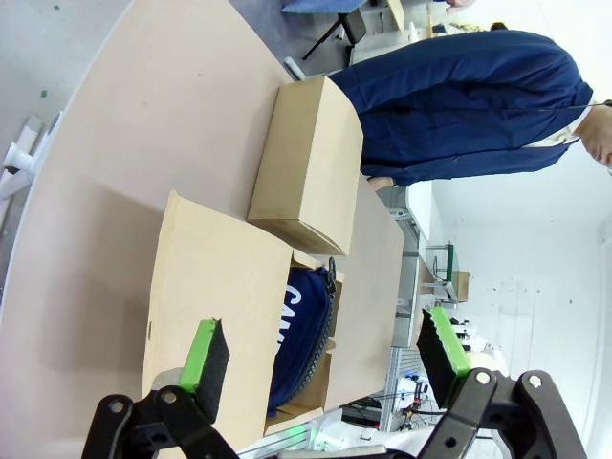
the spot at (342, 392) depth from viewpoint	81.0 cm
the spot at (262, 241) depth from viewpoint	37.9 cm
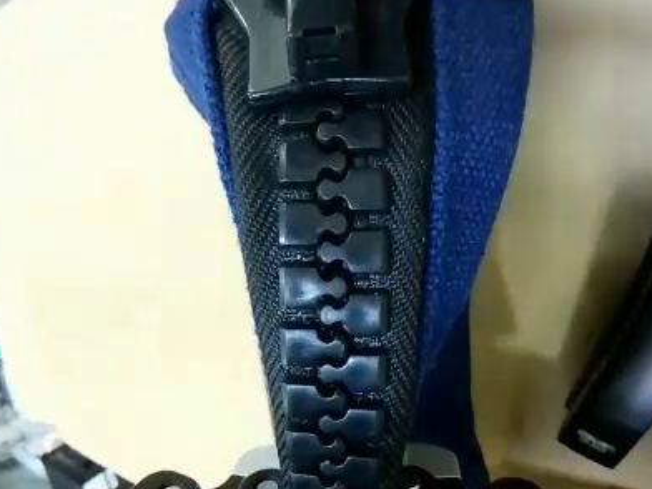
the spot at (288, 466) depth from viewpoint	8.2 cm
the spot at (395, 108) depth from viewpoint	7.2 cm
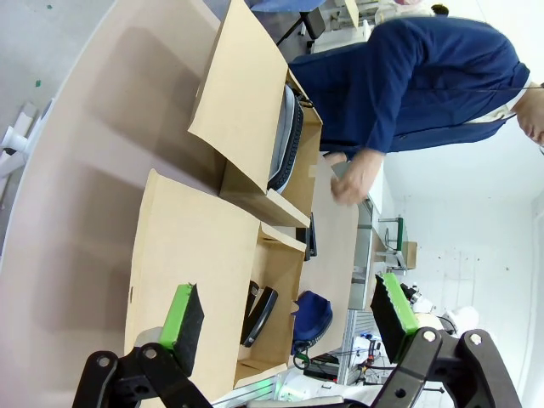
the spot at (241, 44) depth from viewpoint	36.2 cm
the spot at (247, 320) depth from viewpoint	52.3 cm
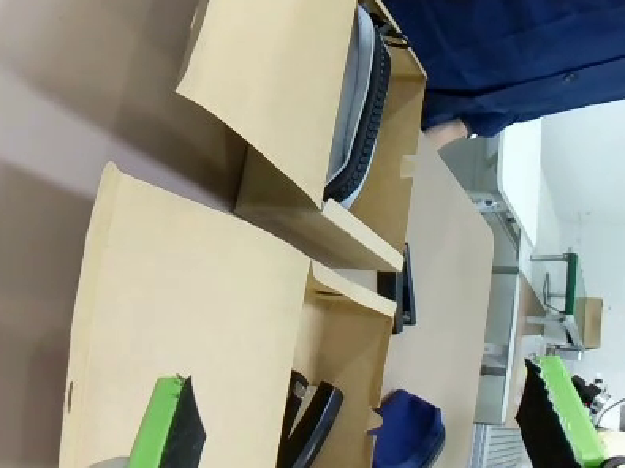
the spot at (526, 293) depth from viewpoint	212.0 cm
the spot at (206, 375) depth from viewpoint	33.1 cm
